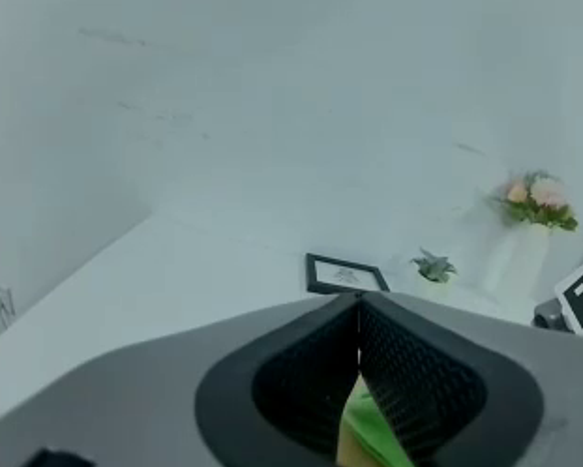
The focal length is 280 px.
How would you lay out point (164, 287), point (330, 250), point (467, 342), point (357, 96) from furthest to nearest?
point (330, 250)
point (357, 96)
point (164, 287)
point (467, 342)

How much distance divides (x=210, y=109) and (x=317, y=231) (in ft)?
1.014

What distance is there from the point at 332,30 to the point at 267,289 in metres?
0.463

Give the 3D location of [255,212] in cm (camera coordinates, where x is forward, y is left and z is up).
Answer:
(56.1, 6.9, 3.8)

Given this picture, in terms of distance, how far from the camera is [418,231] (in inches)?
22.57

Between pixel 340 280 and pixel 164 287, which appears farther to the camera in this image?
pixel 340 280

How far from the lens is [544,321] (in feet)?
0.530

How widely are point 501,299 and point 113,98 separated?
94.6 cm

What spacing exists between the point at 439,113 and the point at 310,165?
283mm

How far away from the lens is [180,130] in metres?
0.504

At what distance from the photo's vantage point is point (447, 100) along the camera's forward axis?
1.502 ft

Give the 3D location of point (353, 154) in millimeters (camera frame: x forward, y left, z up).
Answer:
(510, -114, 146)

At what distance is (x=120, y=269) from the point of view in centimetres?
40.7

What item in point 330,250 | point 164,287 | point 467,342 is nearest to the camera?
point 467,342

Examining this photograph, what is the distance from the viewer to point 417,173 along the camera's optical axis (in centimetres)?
52.1

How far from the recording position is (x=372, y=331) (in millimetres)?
104

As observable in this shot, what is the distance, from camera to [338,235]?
0.577 m

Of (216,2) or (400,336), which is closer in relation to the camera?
(400,336)

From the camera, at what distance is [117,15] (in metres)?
0.423

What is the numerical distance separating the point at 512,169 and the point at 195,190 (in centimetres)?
68.9

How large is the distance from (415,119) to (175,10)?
0.511 m

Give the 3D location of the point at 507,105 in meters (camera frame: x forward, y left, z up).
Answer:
(0.454, -0.467, 0.257)

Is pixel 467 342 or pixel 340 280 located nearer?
pixel 467 342
